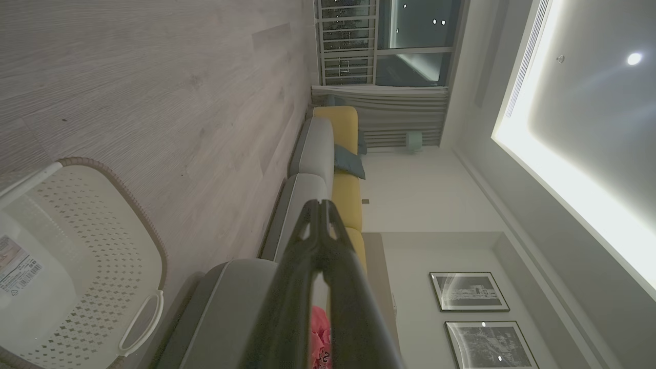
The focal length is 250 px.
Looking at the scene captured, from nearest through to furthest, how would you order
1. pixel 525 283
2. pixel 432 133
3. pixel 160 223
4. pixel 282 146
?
1. pixel 160 223
2. pixel 282 146
3. pixel 525 283
4. pixel 432 133

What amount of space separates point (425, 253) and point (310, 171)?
1.855 meters

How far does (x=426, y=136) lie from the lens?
4331 mm

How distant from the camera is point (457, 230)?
111.41 inches

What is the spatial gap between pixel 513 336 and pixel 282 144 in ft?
8.972

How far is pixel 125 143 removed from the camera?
573 millimetres

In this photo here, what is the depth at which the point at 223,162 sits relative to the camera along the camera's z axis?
3.441ft

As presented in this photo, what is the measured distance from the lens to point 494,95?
3566 mm

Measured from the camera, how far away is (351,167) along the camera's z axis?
3.094 m

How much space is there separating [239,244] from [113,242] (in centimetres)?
75.1

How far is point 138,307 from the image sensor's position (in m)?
0.436

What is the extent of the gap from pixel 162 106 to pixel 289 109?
173.9 cm

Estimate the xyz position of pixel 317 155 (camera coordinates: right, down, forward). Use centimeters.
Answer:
(-7.1, -19.1, 228.0)

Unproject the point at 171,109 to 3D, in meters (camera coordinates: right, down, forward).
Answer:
(-0.456, -0.198, 0.733)

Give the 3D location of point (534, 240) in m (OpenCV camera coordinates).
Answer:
(2.400, 0.746, 2.756)

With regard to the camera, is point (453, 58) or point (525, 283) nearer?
point (525, 283)

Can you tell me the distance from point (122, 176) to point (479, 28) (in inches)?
178.47

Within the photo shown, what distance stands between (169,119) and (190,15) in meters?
0.396

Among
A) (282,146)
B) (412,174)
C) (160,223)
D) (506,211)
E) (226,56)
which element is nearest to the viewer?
(160,223)

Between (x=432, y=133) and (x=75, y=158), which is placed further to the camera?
(x=432, y=133)

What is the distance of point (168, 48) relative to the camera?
0.720 meters

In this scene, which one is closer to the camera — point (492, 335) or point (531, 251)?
point (492, 335)

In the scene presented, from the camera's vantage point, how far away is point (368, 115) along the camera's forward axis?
418.0 centimetres
